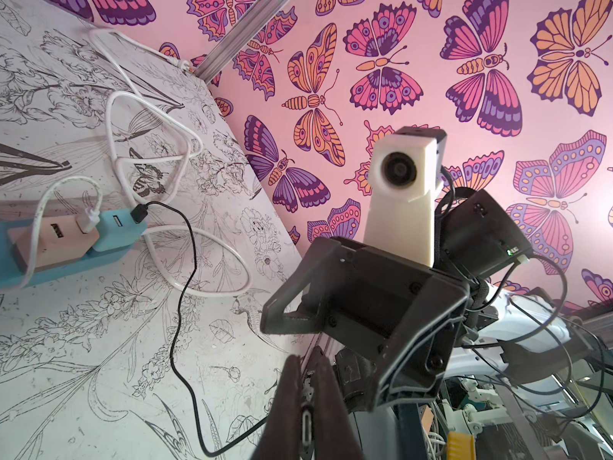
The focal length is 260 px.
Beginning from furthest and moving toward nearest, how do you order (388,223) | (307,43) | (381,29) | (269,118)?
(269,118) → (307,43) → (381,29) → (388,223)

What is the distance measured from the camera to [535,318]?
32.4cm

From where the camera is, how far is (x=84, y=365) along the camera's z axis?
246 millimetres

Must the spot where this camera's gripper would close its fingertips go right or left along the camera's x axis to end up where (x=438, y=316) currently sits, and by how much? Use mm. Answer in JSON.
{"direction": "right", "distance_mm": 65}

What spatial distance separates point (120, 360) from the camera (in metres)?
0.271

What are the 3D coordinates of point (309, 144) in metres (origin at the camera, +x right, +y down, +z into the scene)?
(0.008, -0.218, 0.701)

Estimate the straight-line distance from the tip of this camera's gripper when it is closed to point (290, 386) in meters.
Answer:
0.021

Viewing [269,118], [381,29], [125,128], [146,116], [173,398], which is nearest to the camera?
[173,398]

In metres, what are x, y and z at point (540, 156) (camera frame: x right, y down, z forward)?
(0.488, -0.144, 0.531)

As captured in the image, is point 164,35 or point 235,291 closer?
point 235,291

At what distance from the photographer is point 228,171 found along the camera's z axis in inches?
24.42

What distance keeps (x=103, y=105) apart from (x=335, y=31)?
52.2 cm

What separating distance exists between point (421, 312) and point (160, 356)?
30.4 cm

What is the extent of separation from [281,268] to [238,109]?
18.15 inches

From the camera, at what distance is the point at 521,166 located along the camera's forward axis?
54.7 cm

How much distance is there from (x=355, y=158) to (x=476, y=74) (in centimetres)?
30.0

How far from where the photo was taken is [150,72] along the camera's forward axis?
0.542m

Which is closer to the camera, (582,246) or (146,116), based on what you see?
(146,116)

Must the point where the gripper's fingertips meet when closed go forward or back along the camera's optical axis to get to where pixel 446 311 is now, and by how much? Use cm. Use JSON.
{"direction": "forward", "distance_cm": 3.6}

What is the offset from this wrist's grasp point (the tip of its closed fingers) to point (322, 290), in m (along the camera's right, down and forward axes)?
(0.010, -0.008, 0.091)

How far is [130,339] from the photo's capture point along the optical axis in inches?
11.30

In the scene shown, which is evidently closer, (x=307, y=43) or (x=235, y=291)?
(x=235, y=291)

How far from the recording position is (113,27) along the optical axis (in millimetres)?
524

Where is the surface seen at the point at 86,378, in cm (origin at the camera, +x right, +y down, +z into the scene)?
(-20.3, 12.9, 24.3)

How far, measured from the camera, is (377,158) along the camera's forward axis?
0.154 metres

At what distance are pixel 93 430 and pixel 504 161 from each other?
30.00 inches

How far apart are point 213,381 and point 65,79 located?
1.475ft
